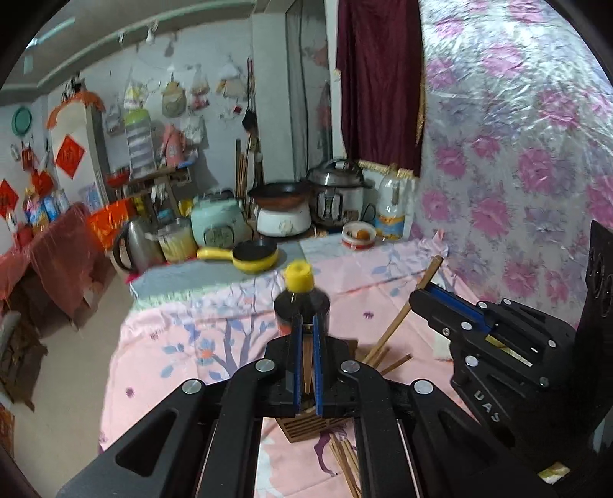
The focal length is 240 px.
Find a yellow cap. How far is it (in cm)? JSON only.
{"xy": [301, 287], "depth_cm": 28.0}
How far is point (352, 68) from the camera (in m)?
0.786
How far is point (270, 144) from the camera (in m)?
2.016
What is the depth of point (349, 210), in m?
0.949
